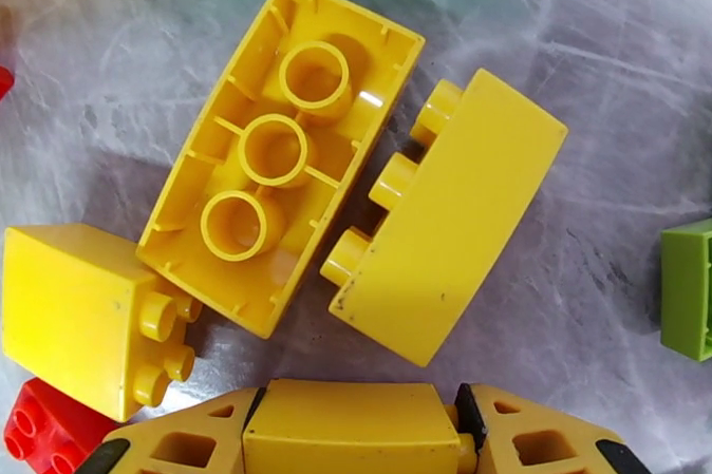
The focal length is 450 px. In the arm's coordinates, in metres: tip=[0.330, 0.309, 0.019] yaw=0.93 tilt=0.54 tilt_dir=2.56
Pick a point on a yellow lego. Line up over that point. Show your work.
Yellow lego: at (351, 430)
Going straight down, the gripper lands at: (367, 409)
Offset right in the picture ≈ -0.003 m
Offset up in the picture ≈ 0.005 m (as if seen from straight overhead; perspective puts the point's pixel below the landing spot)
Picture right, in the arm's axes = (cos(yaw), sin(yaw)) = (cos(0.93), sin(0.93)) = (0.598, 0.802)
Picture up, in the arm's axes = (-sin(yaw), cos(yaw)) = (-0.802, 0.598)
Move = offset right × picture right + offset up × picture up = -0.003 × (0.598, 0.802) + 0.005 × (-0.802, 0.598) = (-0.006, 0.001) m
New position = tip + move = (0.330, 0.309) + (-0.006, 0.001) = (0.324, 0.310) m
Length of the move = √((-0.006)² + 0.001²) = 0.006 m
Lined up to begin with (within 0.02 m)? 0.006 < 0.02, so yes
